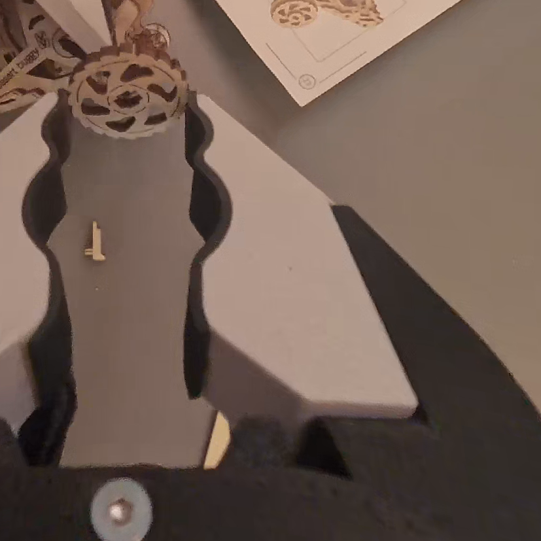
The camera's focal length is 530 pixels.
<question>point (233, 209) further than 20 cm from cam
Options: No | Yes</question>
<answer>No</answer>
<question>What's the distance from my viewpoint to point (246, 31)?
Options: 29.5 cm | 19.8 cm</question>
<answer>19.8 cm</answer>
<question>How distant is point (390, 121) from point (226, 271)?
Options: 12.2 cm | 18.2 cm</question>
<answer>18.2 cm</answer>
<question>What distance separates point (148, 435) from the camera?
Options: 2.8 cm | 23.8 cm | 11.6 cm | 5.6 cm</question>
<answer>23.8 cm</answer>
<question>Estimate how far point (233, 209) lies from point (148, 435) in the physical scene.
Options: 9.6 cm | 5.4 cm | 17.1 cm</question>
<answer>17.1 cm</answer>
<question>What's the camera's distance to point (502, 91)?
Options: 25.5 cm | 13.9 cm | 46.7 cm</question>
<answer>25.5 cm</answer>
<question>Give the depth of point (390, 121) relative to the camera.
Options: 11.6 cm | 24.3 cm</question>
<answer>24.3 cm</answer>
<question>Report the point-to-point distance between point (246, 31) and point (502, 91).
Options: 8.0 cm | 12.1 cm | 18.3 cm | 27.7 cm</question>
<answer>12.1 cm</answer>
